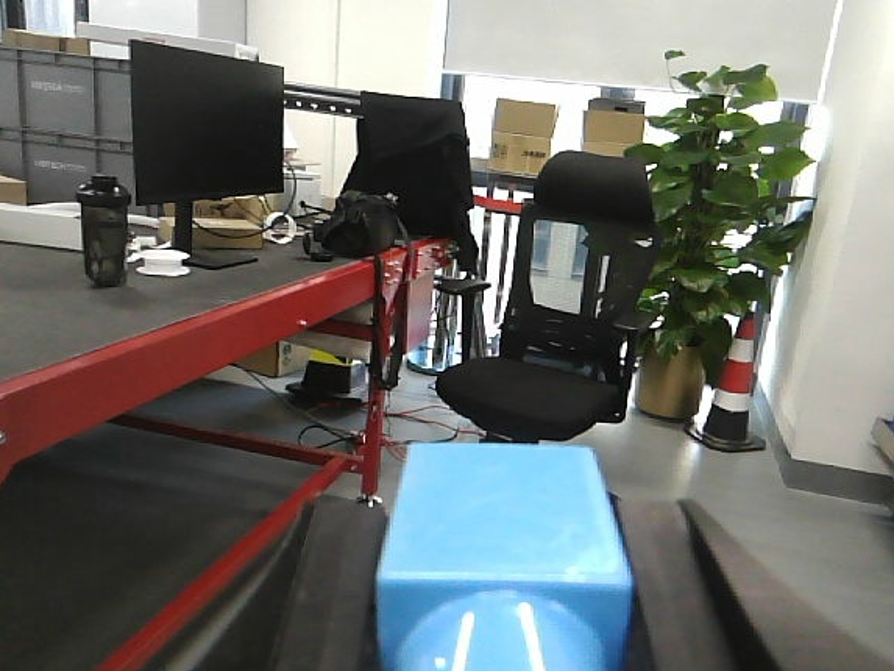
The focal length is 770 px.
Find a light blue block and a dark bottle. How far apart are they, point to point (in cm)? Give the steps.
Light blue block: at (506, 537), depth ≈ 9.1 cm
Dark bottle: at (105, 230), depth ≈ 140.7 cm
Offset across the image ≈ 75.0 cm
Depth offset = 140.7 - 9.1 = 131.6 cm
Total distance = √(offset across the image² + depth offset²) = √(75.0² + 131.6²) = 151.5 cm
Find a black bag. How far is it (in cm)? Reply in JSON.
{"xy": [361, 227], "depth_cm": 208.1}
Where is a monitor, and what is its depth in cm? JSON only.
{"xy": [205, 124], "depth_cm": 185.3}
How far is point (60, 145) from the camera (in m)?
2.167
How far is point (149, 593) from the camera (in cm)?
187.8
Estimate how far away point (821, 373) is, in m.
2.903
